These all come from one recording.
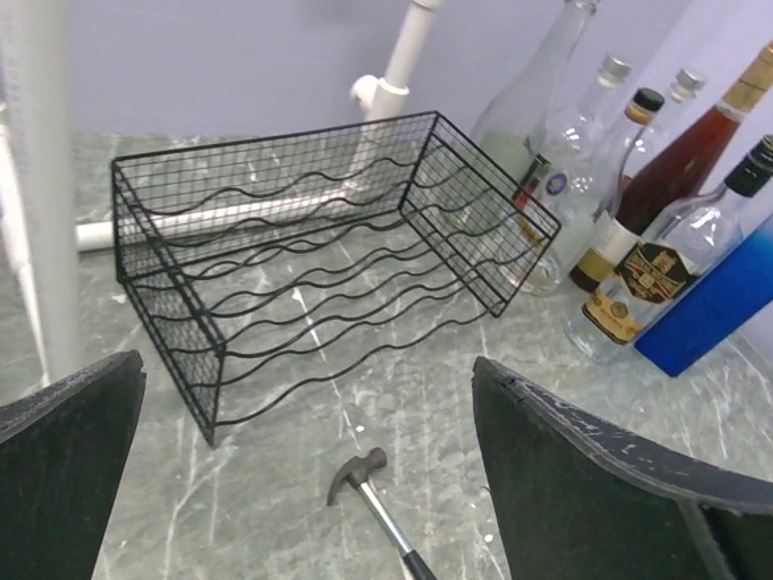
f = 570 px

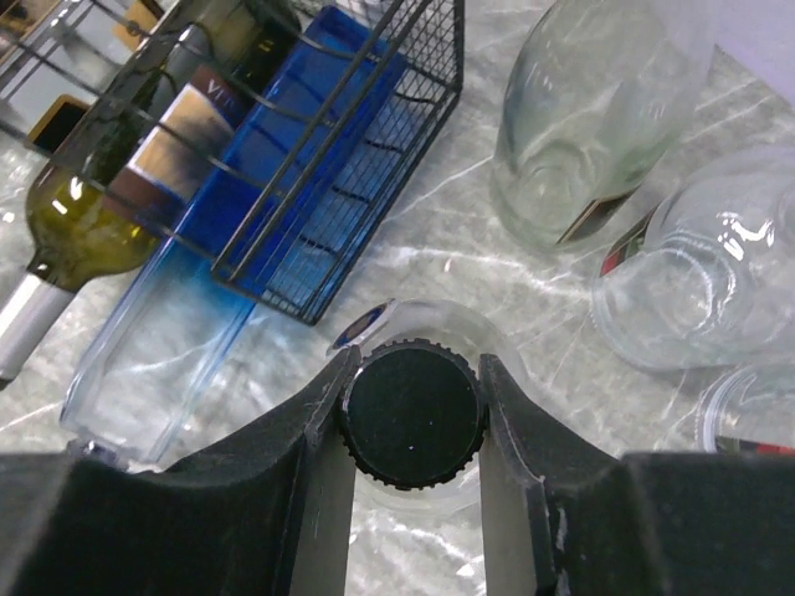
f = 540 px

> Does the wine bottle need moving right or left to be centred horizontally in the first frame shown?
left
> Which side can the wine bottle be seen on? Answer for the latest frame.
left
